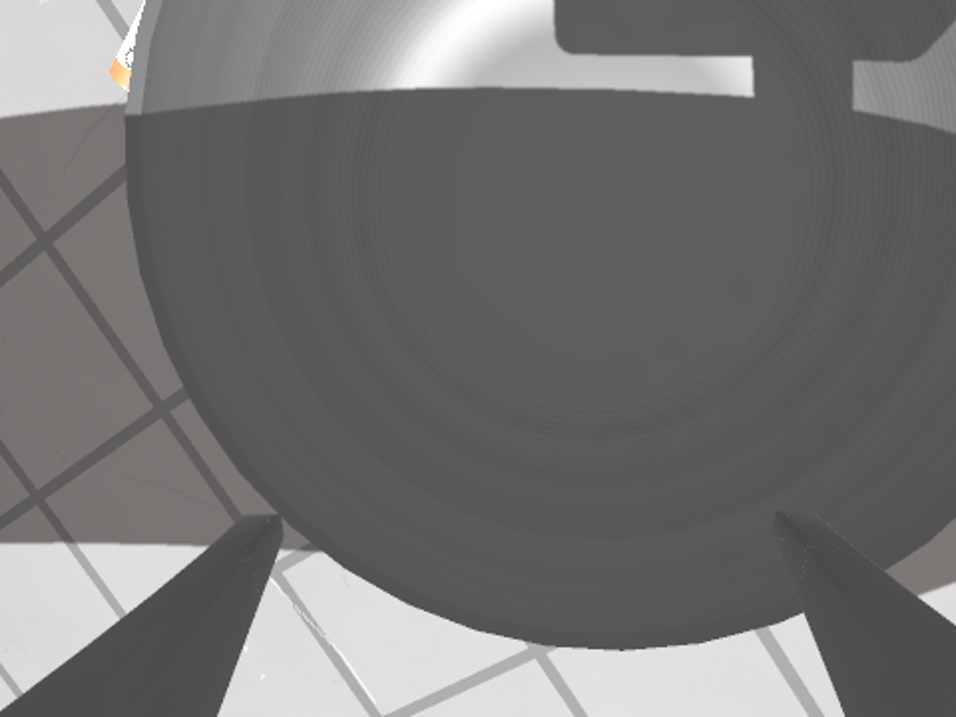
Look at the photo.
Prompt: gripper axis vs the bowl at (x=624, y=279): inside 0.7 inches?
(A) Yes (B) No
Response: (B)

Prompt: How far left/right, up/down and in/out from the fingertips is the point at (x=230, y=367)?
(A) left by 2 inches; up by 0 inches; forward by 1 inch (B) right by 2 inches; up by 0 inches; forward by 1 inch
Response: (A)

Prompt: Left of the end effector or right of it, where's the point at (x=172, y=353)?
(A) right (B) left
Response: (B)

Prompt: How far away from the fingertips is the point at (x=162, y=494)?
(A) 2 inches (B) 3 inches (C) 5 inches (D) 8 inches
Response: (C)

Prompt: After a 1 inch push forward along its pointing axis, is the end effector still shy of the bowl?
(A) No (B) Yes
Response: (B)

Prompt: Looking at this wrist-camera photo, should the end effector go up or down to be pointed right at the point at (x=172, y=353)?
(A) down (B) up
Response: (B)

